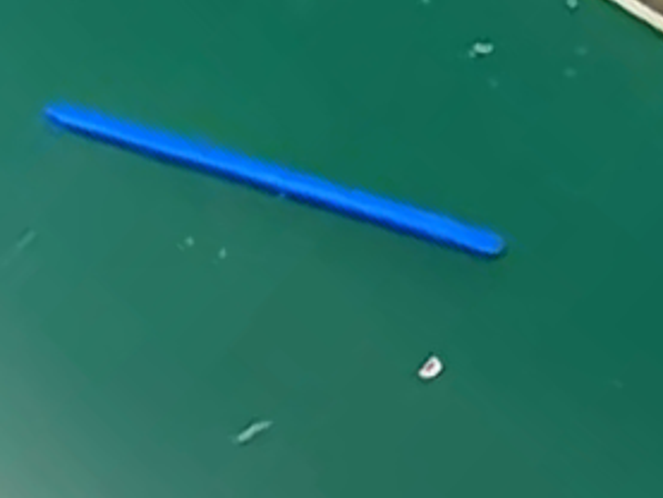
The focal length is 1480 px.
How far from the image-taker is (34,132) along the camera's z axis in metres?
0.420

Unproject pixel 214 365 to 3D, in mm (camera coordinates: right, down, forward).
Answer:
(-30, 29, 372)

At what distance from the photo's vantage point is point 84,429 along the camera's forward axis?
1.198ft

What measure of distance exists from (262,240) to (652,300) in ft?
0.332

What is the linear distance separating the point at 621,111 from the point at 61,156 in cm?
15.6

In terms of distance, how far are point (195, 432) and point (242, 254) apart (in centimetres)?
5.2

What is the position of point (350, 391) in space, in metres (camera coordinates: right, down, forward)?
(0.005, 0.035, 0.370)

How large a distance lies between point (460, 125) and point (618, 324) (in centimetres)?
7.3

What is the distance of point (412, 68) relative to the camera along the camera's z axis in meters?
0.427

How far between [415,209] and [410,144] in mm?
24

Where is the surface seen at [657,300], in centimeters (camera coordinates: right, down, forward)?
(8.3, 1.3, 38.5)

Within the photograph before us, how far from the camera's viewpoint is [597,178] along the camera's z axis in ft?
1.326

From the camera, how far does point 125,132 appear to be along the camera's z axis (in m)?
0.413

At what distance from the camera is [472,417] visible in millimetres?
366

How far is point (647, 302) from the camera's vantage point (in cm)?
38.4

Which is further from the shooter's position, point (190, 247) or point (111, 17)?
point (111, 17)

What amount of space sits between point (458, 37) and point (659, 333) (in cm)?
10.7

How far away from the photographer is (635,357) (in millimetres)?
376

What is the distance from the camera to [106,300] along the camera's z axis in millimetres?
386
